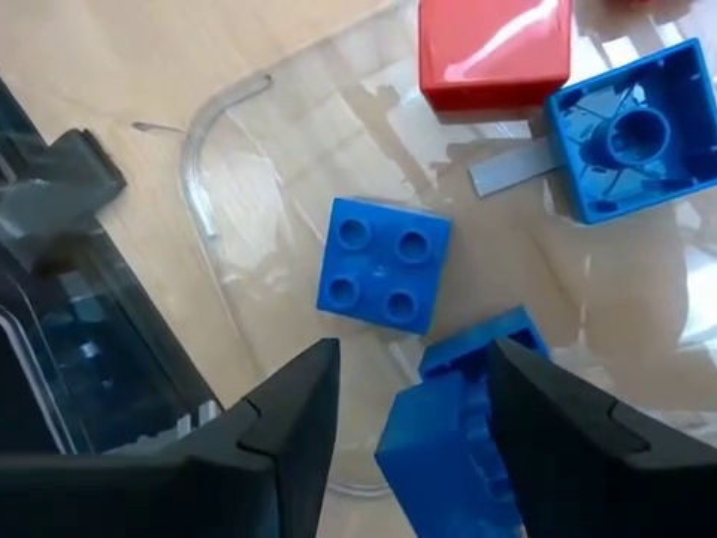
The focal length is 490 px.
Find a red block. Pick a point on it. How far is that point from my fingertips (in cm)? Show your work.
Where the fingertips would meet: at (414, 354), depth ≈ 10.9 cm
Red block: at (492, 42), depth ≈ 10.3 cm
Forward = object depth − fingertip depth = 10.3 − 10.9 = -0.6 cm
Right of the fingertips ≈ 1.6 cm
Down from the fingertips ≈ -6.8 cm
Straight-line distance = √(forward² + right² + down²) = √((-0.6)² + 1.6² + (-6.8)²) = 7.0 cm
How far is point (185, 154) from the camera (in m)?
0.16
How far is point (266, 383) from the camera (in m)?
0.08
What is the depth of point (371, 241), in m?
0.13
